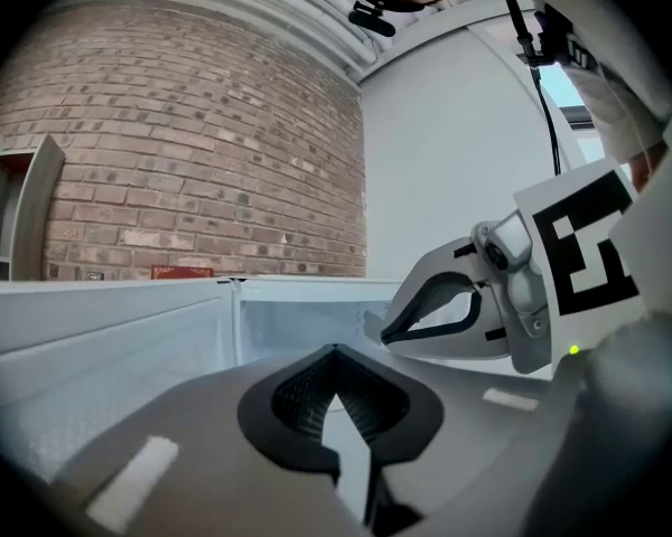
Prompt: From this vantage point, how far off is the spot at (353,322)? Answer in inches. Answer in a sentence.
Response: From the viewpoint of this photo, the spot at (353,322) is 21.1 inches away.

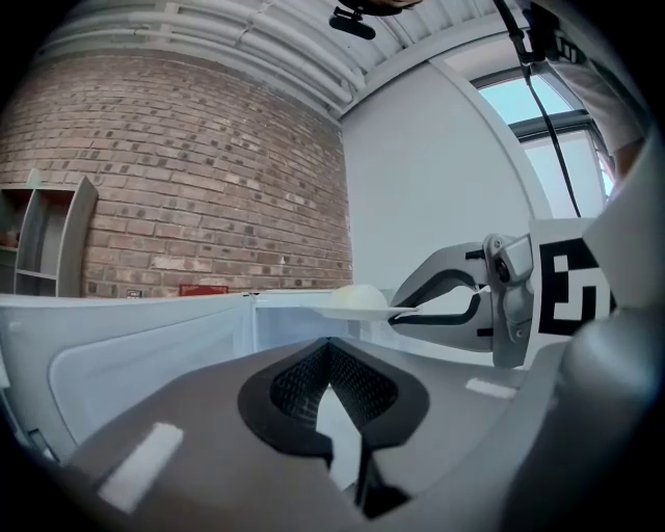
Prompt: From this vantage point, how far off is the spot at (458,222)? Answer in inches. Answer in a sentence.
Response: From the viewpoint of this photo, the spot at (458,222) is 26.2 inches away.

